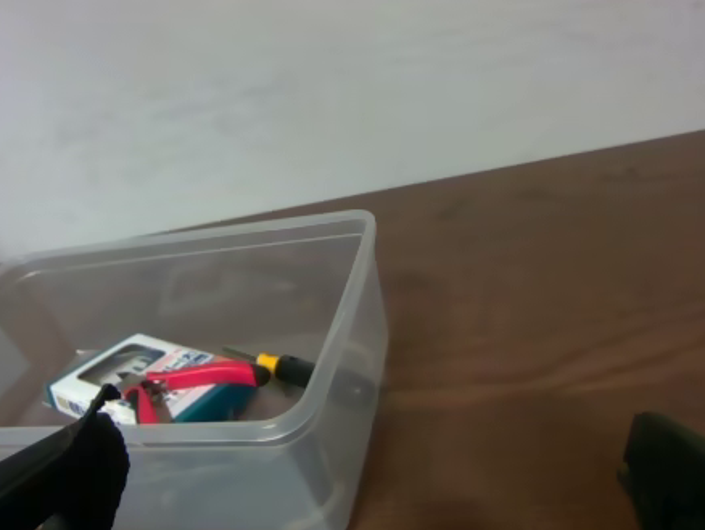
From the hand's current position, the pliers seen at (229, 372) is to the left.
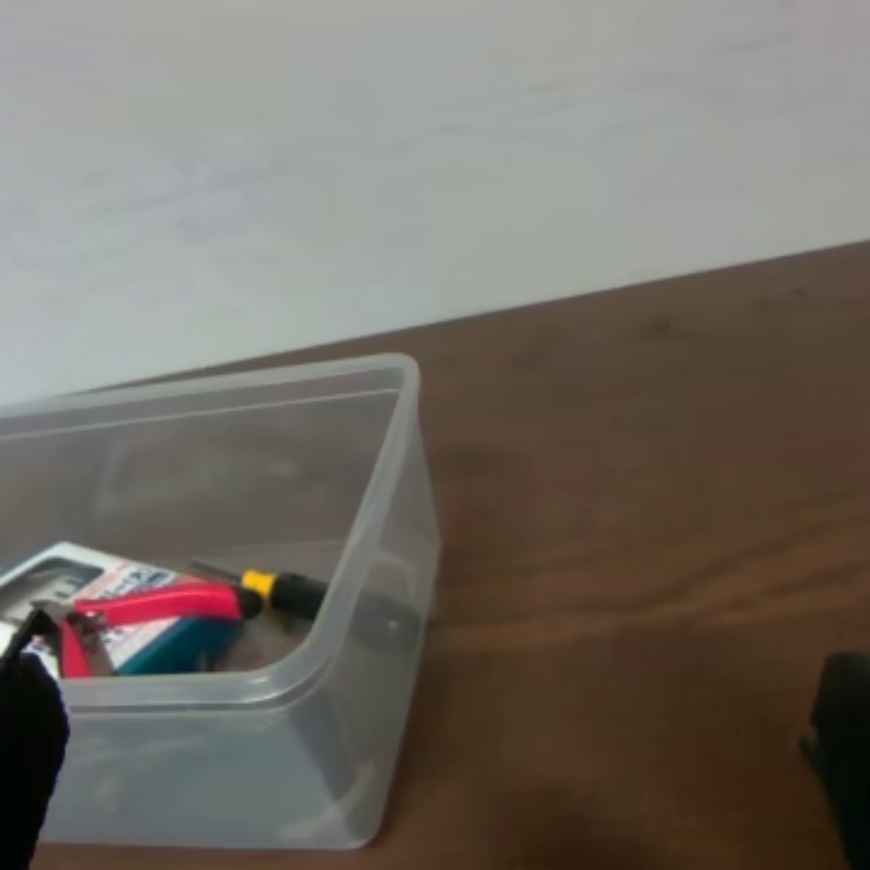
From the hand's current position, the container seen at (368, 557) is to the left.
